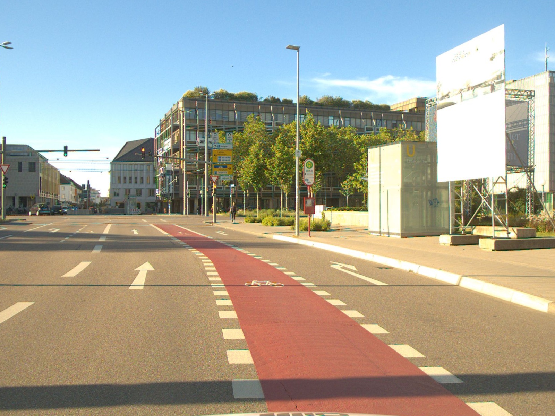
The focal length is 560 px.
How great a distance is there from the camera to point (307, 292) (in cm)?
997

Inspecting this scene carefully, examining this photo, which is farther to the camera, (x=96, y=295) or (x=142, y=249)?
(x=142, y=249)

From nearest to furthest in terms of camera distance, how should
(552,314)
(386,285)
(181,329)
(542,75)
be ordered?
(181,329)
(552,314)
(386,285)
(542,75)

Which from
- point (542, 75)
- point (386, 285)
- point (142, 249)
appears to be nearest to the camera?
point (386, 285)

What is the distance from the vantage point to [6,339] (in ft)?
20.4

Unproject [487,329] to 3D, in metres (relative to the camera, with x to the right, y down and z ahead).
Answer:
(2.71, 1.49, 7.26)

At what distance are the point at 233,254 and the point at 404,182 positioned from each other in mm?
10888

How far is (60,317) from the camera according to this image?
24.5ft

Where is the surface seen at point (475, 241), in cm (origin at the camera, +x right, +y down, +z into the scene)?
(736, 117, 2087)

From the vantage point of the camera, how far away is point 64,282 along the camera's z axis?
34.8ft

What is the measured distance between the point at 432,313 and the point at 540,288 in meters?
2.81

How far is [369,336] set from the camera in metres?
6.71

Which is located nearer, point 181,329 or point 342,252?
point 181,329

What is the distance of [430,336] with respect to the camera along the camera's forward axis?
6.69m

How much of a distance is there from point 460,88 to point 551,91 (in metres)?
38.5

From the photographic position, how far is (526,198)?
130 ft

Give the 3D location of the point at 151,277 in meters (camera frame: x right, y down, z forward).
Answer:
(-2.63, 1.37, 11.66)

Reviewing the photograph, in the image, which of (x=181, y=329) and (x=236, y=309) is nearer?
(x=181, y=329)

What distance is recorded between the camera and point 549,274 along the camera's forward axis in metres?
12.0

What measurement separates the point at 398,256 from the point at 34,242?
45.6 ft

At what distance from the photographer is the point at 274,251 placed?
19.2 meters

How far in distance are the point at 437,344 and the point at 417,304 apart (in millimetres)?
2617

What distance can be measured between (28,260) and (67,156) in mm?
32903
